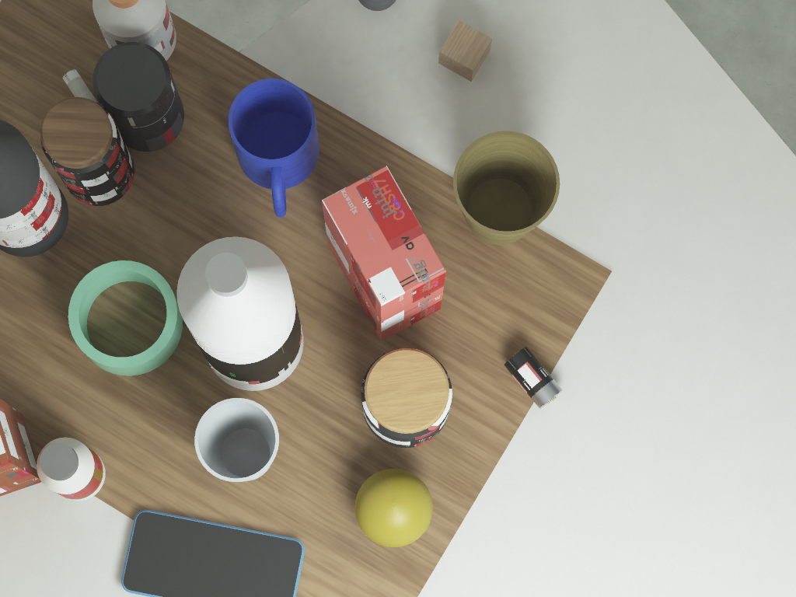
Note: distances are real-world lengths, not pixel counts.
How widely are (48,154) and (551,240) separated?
1.478ft

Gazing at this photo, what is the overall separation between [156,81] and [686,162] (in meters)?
0.481

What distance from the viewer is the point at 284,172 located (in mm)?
1735

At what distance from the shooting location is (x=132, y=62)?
1685mm

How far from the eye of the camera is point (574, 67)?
5.956ft

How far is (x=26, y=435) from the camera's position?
5.662ft

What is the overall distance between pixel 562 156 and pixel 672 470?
0.977 ft

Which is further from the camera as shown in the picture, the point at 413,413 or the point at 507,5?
the point at 507,5

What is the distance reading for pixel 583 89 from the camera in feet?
5.944

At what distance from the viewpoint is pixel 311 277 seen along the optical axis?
177.7cm

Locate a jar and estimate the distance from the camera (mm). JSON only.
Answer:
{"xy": [87, 151], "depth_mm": 1648}

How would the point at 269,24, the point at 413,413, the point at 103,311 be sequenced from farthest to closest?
the point at 269,24, the point at 103,311, the point at 413,413

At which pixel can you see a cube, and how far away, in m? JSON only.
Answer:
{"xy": [465, 50], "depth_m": 1.782}

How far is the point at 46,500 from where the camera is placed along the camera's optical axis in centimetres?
174.1

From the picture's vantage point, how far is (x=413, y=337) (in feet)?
5.798

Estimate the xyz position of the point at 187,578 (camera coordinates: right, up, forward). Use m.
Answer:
(-0.181, -0.241, 1.720)

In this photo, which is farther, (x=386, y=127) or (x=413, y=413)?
(x=386, y=127)

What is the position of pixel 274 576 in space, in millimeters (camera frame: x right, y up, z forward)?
(-107, -239, 1720)

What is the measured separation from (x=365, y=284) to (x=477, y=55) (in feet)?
0.901
